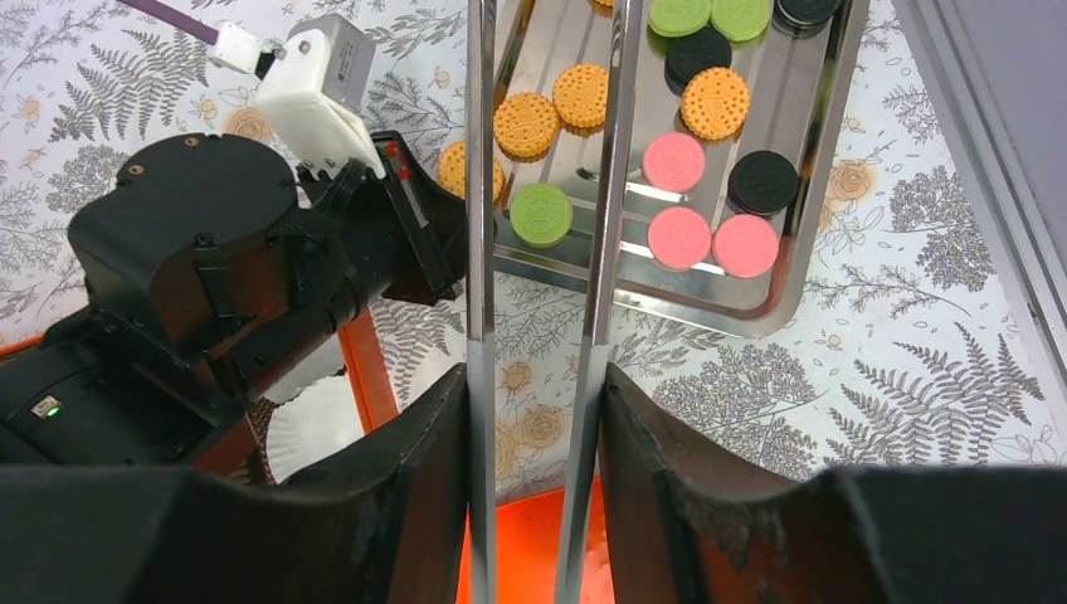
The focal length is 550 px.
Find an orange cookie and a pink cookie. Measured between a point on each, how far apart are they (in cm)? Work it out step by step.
Orange cookie: at (716, 100), depth ~ 38.3 cm
Pink cookie: at (746, 238), depth ~ 37.9 cm
Gap in the image plane ~ 10.0 cm
Depth gap = 38.3 - 37.9 = 0.4 cm
Distance = sqrt(gap in the image plane**2 + depth gap**2) = sqrt(10.0**2 + 0.4**2) = 10.0 cm
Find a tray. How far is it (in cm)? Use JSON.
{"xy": [554, 32], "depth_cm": 42.1}
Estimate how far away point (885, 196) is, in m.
0.383
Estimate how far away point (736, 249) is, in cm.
38.0
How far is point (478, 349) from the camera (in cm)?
12.4
